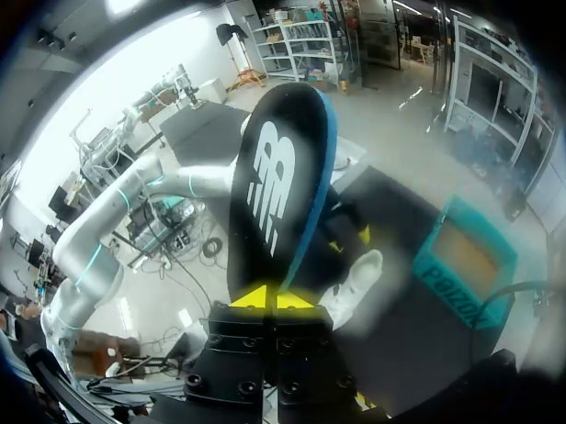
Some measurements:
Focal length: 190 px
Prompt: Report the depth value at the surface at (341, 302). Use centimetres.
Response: I'd estimate 45.9 centimetres.

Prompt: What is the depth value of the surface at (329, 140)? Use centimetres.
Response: Roughly 8.2 centimetres from the viewpoint.

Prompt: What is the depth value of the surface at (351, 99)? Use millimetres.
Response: Roughly 2764 millimetres from the viewpoint.

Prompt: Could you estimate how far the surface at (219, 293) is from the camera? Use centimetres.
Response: Somewhere near 143.9 centimetres.

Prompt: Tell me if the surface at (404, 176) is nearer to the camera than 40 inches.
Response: No

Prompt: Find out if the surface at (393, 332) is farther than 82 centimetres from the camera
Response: No

